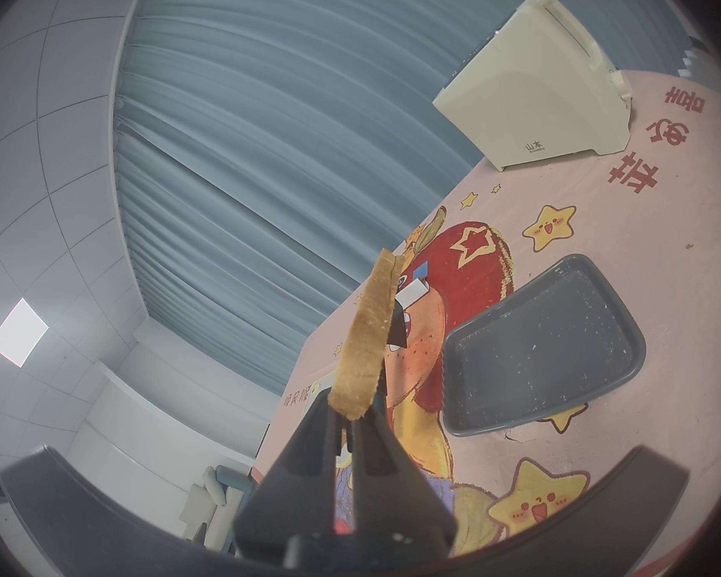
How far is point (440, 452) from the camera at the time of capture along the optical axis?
0.513 ft

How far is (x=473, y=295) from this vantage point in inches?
9.28

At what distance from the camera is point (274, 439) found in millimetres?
529

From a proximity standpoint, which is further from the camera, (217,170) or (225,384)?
(225,384)

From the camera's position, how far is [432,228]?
433mm

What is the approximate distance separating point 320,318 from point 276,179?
1026mm

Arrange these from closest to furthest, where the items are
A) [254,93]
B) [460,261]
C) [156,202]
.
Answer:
[460,261], [254,93], [156,202]

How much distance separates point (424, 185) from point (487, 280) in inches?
30.65

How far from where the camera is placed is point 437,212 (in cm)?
45.3

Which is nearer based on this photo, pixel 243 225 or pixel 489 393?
pixel 489 393

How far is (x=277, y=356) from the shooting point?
2221 millimetres

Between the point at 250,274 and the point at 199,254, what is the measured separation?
1.593 feet

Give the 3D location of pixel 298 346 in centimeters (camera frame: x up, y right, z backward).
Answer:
(-56.2, -58.8, -197.8)

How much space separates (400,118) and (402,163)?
0.187 metres

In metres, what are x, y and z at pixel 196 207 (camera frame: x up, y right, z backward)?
(0.529, -1.069, -1.125)

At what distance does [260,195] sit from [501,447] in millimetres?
1269

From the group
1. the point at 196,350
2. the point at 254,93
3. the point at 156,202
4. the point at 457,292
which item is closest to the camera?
the point at 457,292

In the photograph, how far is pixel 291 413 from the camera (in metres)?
0.538

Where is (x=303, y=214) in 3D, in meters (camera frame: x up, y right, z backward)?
(0.392, -0.299, -1.077)

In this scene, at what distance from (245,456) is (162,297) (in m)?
2.402

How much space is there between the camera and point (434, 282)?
12.74 inches

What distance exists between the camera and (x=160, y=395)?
231.8 centimetres

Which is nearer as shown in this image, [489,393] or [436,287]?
[489,393]
